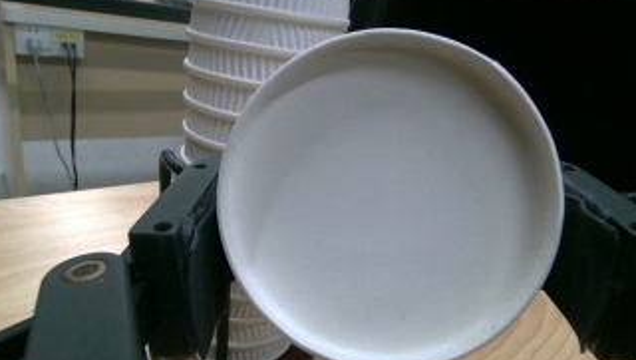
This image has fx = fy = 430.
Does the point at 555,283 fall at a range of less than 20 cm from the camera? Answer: yes
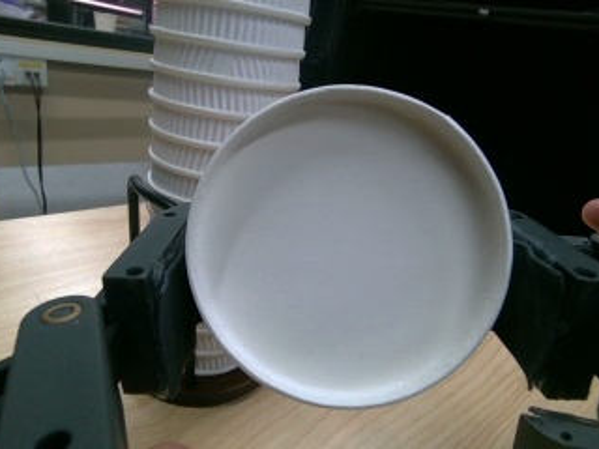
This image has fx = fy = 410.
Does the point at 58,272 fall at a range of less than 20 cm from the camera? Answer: no
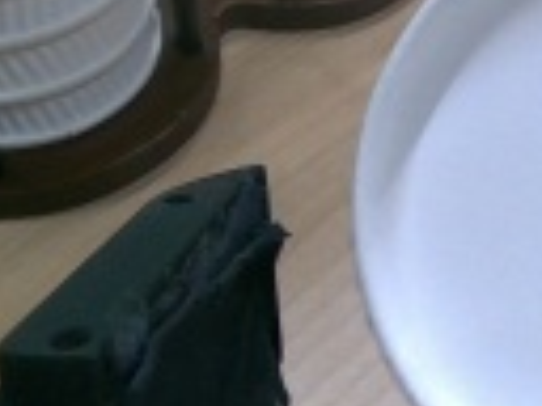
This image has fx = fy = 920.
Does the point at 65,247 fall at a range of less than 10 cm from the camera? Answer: no
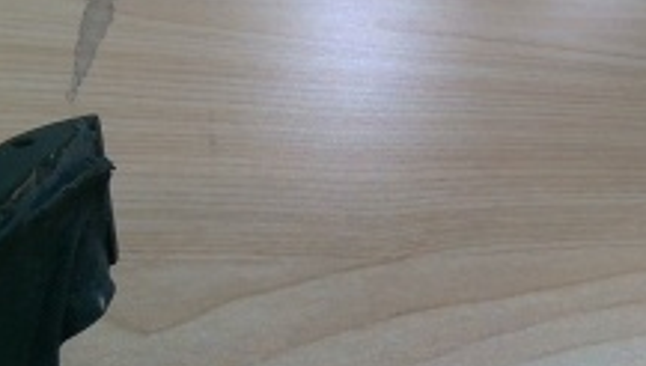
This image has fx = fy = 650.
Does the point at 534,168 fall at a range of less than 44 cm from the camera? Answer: yes
